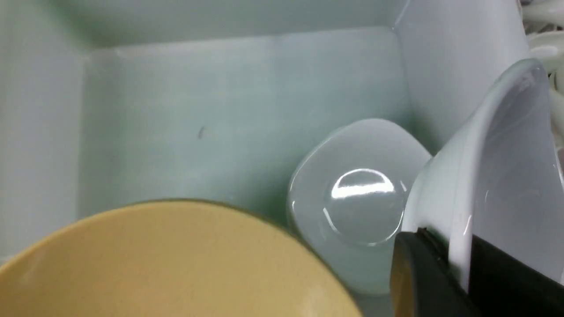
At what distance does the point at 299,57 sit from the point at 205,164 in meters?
0.156

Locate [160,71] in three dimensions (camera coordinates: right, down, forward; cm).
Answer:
(-13.4, -9.9, 43.2)

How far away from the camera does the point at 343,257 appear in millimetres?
319

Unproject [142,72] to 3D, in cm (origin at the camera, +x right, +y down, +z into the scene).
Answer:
(-15.3, -9.9, 43.4)

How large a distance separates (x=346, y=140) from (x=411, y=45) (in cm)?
14.1

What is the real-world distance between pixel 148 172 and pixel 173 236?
195 mm

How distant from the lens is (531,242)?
198 mm

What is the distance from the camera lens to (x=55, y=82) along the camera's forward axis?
38.4cm

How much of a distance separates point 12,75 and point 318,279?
29.8 cm

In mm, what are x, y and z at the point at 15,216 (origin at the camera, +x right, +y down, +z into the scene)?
(-209, 41, 311)

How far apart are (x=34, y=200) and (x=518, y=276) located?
35.7 centimetres

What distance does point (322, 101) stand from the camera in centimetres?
42.3

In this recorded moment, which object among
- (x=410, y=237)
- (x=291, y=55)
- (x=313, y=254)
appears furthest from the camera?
(x=291, y=55)

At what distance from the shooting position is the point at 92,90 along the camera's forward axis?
1.393 ft

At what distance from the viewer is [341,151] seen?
13.31 inches

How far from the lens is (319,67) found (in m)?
0.433

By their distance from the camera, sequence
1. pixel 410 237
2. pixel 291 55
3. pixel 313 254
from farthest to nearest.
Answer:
pixel 291 55 → pixel 313 254 → pixel 410 237

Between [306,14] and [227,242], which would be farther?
[306,14]

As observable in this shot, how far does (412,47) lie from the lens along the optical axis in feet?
1.311

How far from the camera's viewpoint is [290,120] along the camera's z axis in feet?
1.365

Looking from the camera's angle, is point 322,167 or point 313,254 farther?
point 322,167

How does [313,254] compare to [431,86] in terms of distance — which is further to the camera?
[431,86]

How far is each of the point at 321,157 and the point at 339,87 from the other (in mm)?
122
